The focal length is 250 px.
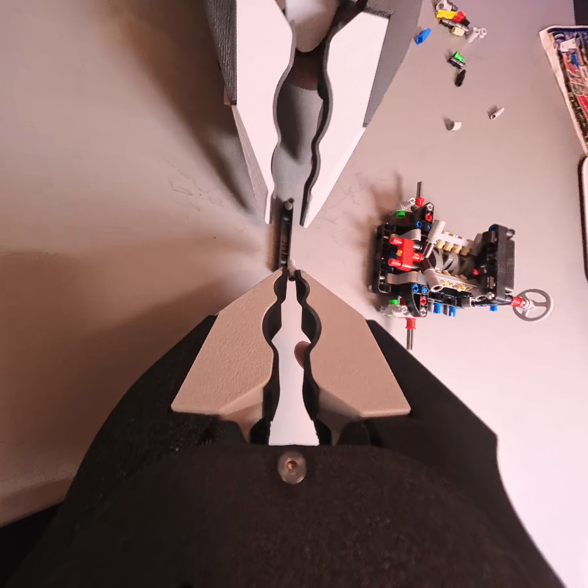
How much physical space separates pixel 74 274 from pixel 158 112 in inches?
4.79

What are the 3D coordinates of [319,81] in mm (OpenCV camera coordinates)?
(13, -112, 130)

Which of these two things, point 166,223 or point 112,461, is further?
point 166,223

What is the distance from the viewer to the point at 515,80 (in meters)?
0.264

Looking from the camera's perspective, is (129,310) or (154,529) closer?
(154,529)

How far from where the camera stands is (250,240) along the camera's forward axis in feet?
0.578

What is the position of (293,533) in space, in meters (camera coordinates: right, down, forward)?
(0.000, 0.040, 0.041)

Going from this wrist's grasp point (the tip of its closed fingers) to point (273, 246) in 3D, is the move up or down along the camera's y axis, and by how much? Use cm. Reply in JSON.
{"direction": "up", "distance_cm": 2.0}

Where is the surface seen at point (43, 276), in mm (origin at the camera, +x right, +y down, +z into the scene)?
(-146, -10, 144)

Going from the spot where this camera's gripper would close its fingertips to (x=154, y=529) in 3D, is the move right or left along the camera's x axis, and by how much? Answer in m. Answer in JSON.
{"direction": "left", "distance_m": 0.024}

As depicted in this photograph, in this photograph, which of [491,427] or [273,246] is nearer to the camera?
[273,246]

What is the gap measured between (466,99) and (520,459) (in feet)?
1.107

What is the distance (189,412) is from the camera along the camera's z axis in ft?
0.208

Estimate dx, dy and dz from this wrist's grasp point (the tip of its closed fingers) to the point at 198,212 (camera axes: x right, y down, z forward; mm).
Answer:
(-65, -42, 17)

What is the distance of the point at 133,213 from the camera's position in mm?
159

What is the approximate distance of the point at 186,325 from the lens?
0.526 ft

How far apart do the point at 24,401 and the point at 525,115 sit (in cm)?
48.3

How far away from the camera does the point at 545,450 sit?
22.2cm

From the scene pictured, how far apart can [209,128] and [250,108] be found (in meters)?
0.072

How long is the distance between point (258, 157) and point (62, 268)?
0.435 feet

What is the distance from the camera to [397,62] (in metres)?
0.119

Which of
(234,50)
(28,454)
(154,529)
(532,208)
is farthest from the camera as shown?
(532,208)

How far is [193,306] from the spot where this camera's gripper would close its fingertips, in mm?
71

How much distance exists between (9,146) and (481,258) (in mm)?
314

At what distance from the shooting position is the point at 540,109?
26.9 centimetres

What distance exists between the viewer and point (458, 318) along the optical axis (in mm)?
214

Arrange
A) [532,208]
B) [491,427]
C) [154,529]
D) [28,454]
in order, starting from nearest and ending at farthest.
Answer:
[154,529] < [28,454] < [491,427] < [532,208]
